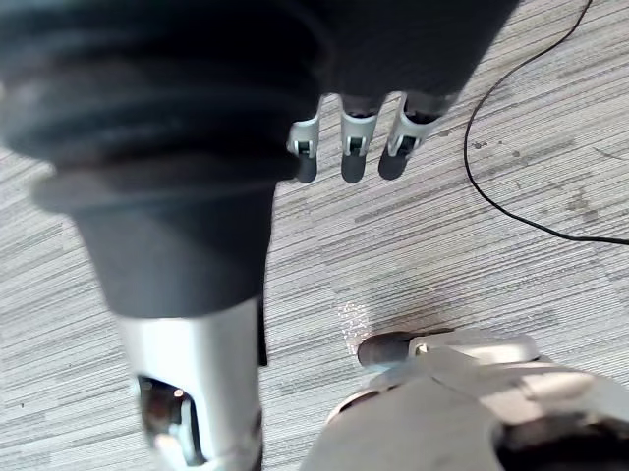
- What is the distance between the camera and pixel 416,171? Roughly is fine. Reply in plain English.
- About 55cm from the camera.
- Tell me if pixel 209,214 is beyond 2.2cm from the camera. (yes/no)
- yes
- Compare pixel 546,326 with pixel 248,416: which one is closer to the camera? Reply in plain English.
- Pixel 248,416 is closer.
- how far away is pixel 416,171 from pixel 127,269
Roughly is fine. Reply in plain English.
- That's roughly 57cm.
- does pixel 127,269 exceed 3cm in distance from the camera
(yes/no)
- yes
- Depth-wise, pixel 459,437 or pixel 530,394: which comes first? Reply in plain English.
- pixel 459,437
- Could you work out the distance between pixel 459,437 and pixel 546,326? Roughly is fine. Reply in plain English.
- The distance is about 46cm.
